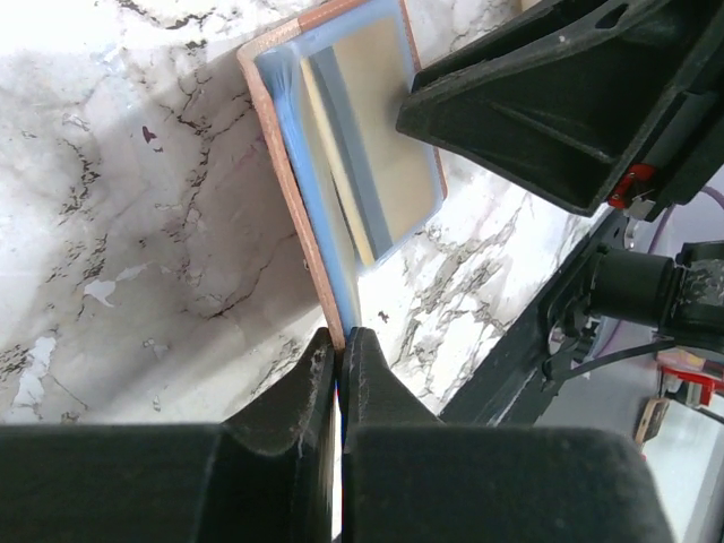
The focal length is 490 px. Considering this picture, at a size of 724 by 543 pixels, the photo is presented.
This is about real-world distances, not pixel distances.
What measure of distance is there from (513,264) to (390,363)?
0.132 m

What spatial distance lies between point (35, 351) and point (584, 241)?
16.55 inches

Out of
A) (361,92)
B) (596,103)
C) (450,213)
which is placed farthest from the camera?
(450,213)

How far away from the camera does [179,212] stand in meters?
0.153

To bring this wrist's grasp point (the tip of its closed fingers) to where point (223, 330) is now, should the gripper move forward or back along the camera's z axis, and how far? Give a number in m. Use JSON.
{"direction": "forward", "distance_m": 0.024}

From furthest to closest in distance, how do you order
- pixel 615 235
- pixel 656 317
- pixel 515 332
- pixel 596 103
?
1. pixel 615 235
2. pixel 656 317
3. pixel 515 332
4. pixel 596 103

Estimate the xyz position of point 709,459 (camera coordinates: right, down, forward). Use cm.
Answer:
(166.5, 90.1, 227.6)

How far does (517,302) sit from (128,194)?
282 millimetres

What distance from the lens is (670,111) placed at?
144mm

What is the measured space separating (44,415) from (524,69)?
17.6 cm

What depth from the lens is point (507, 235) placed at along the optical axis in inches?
12.61

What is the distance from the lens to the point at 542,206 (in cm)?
35.1

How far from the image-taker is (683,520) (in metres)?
2.152

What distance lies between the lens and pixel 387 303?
0.240 metres

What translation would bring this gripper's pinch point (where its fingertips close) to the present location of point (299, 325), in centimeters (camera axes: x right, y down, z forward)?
(-2.1, 0.1, 5.0)

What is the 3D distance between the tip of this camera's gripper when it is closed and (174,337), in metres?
0.058

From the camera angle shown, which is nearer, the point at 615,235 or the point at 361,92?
the point at 361,92

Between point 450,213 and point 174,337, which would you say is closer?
point 174,337

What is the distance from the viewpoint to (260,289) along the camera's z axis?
18.1 cm

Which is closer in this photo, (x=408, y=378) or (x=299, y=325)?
(x=299, y=325)

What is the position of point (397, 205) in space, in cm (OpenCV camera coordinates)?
(1.6, -2.9, 21.3)

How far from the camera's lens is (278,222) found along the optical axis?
0.598 feet

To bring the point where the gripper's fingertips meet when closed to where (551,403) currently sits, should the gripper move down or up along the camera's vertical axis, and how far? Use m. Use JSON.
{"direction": "down", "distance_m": 0.102}

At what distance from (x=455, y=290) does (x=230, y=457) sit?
25.7 centimetres

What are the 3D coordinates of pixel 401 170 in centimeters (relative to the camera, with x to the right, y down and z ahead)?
(1.7, -4.3, 21.0)

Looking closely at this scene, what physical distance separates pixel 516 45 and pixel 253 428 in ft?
0.544

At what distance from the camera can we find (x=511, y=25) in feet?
0.578
